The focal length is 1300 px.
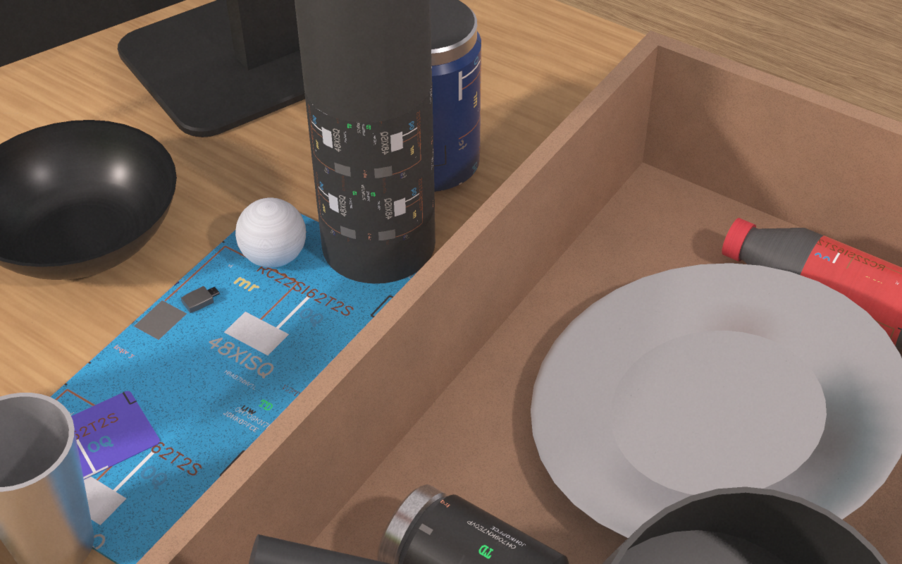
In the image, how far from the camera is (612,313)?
917 mm

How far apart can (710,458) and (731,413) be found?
3.9 cm

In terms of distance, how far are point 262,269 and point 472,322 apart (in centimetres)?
18.6

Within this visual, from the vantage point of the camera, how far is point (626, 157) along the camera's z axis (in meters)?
1.029

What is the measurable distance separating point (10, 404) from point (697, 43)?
79.97 inches

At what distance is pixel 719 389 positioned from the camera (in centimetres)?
86.4

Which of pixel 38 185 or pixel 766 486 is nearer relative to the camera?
pixel 766 486

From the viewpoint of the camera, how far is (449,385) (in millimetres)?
906

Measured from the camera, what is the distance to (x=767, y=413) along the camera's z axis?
0.842 m

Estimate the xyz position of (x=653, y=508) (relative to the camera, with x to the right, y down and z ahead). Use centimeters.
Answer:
(12.5, 14.0, 80.0)

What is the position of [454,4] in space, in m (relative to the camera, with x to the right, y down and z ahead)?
(0.002, -0.211, 0.987)

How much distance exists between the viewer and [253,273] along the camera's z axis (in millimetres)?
983

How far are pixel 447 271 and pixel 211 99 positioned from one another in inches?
15.31

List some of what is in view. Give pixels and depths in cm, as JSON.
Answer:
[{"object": "bowl", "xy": [80, 197], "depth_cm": 103.9}, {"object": "bottle", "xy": [824, 267], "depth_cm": 91.5}]

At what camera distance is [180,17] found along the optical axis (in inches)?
47.32

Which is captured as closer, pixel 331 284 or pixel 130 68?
pixel 331 284

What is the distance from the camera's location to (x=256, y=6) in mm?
1109

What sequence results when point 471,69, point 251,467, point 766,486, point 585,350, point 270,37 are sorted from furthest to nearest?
point 270,37, point 471,69, point 585,350, point 766,486, point 251,467
